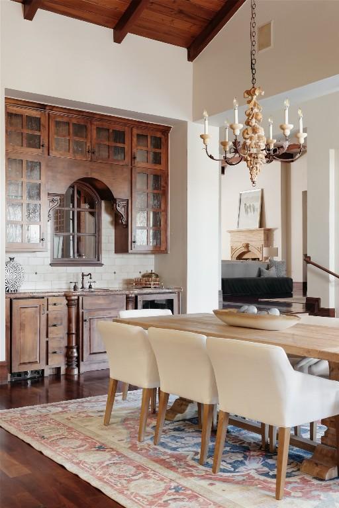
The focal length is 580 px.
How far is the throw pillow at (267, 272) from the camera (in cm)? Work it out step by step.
Opposite edges: (259, 272), (275, 271)
Actual size ≈ 36.3 cm
Apparent size = √((275 − 259)² + (272 − 271)²) = 16 px
Depth = focal length × actual size / apparent size = 580 × 36.3 / 16 = 1315.9 cm
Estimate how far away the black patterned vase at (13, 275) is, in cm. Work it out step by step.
Opposite edges: (13, 257), (13, 292)
Actual size ≈ 35.7 cm
Apparent size = 292 − 257 = 35 px
Depth = focal length × actual size / apparent size = 580 × 35.7 / 35 = 591.6 cm
